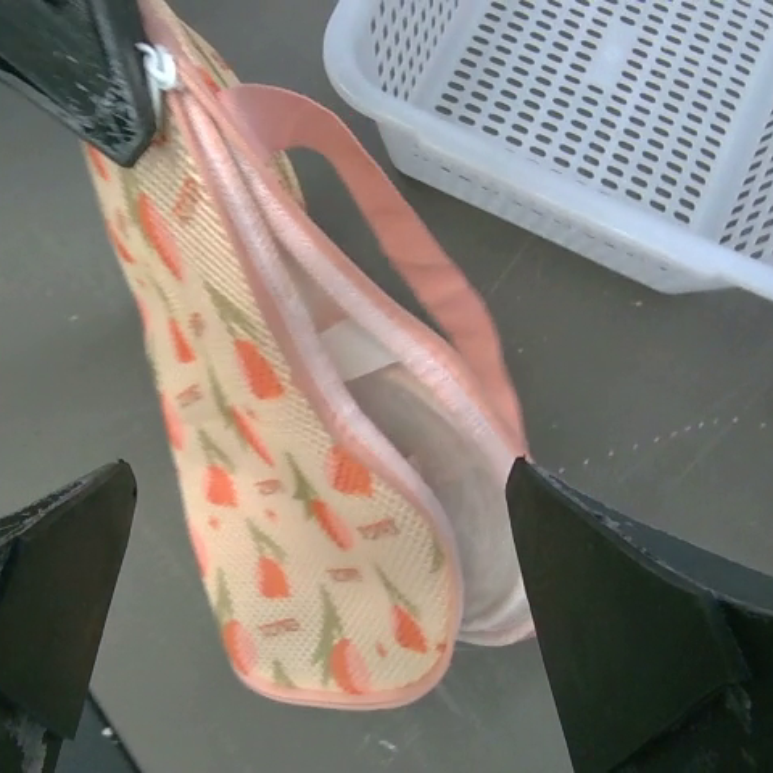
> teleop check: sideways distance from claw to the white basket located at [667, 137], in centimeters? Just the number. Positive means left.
-21.0
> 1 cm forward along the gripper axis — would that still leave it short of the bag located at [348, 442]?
yep
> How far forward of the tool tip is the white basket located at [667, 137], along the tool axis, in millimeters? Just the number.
290
